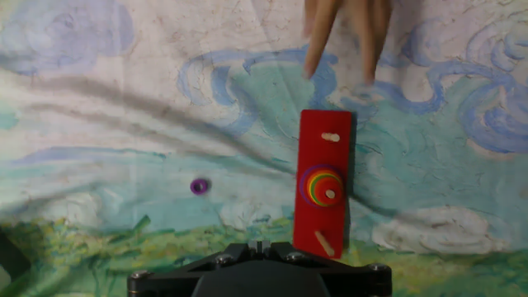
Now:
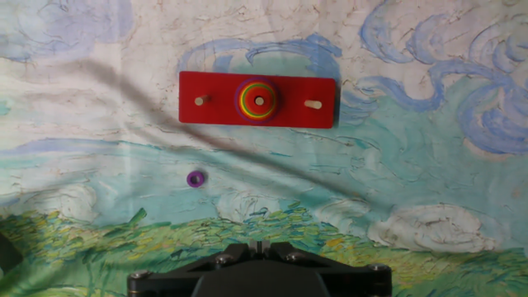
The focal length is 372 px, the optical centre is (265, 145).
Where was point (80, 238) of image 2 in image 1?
[85, 244]
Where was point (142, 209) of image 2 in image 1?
[146, 216]
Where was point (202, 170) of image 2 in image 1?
[205, 177]
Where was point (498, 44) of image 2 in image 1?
[496, 43]
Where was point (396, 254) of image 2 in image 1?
[402, 258]
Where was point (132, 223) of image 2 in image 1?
[136, 230]
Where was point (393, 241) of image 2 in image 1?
[398, 243]
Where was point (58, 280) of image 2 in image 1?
[65, 286]
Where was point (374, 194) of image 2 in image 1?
[377, 197]
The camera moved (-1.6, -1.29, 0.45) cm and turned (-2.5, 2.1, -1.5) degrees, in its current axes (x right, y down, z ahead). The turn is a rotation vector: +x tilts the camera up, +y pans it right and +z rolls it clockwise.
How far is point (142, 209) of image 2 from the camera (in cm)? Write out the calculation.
Match in image 1: (146, 216)
Lens distortion: small
With the camera's turn undone = (146, 216) rotated by (2.5, -2.1, 1.5) degrees = (130, 197)
Disparity in x = 130 - 142 = -12 px
Pixels from centre = 130 - 265 = -135 px
Depth = (focal length · move right - pixels from centre · move ahead) / disparity = (372 · (-1.6) - (-135) · 0.45) / (-12) = (-595.2 - (-60.75)) / (-12) = -534.45 / (-12) = 44.5 cm
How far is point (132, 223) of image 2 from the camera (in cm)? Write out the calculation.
Match in image 1: (136, 230)
Lens distortion: small
With the camera's turn undone = (136, 230) rotated by (2.5, -2.1, 1.5) degrees = (120, 211)
Disparity in x = 120 - 132 = -12 px
Pixels from centre = 120 - 265 = -145 px
Depth = (focal length · move right - pixels from centre · move ahead) / disparity = (372 · (-1.6) - (-145) · 0.45) / (-12) = (-595.2 - (-65.25)) / (-12) = -529.95 / (-12) = 44.2 cm
